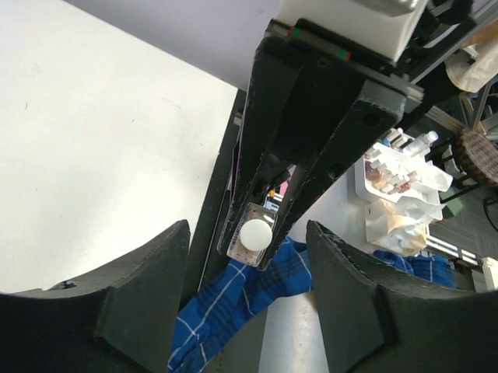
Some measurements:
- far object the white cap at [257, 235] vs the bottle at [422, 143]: The bottle
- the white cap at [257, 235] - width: 1.9 cm
